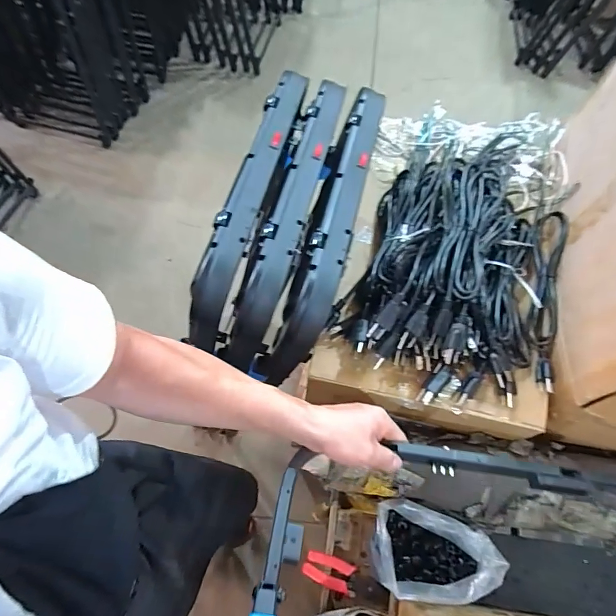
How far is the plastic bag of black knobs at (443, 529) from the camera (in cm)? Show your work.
Edges: (371, 564), (509, 564)
Real span ~ 21.7 cm
Span in the image = 509 - 371 = 138 px
Focal length ~ 410 px
Depth = focal length * real span / span in the image = 410 * 21.7 / 138 = 64.5 cm
